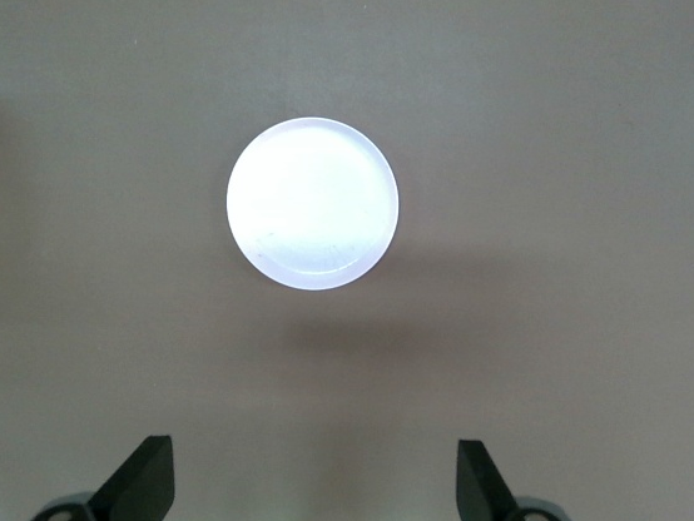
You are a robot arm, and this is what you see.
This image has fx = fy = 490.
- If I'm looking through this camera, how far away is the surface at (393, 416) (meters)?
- Depth: 0.593 m.
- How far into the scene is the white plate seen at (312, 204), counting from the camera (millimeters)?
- Close to 536 mm.
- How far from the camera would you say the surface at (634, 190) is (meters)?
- 0.530 m or so.
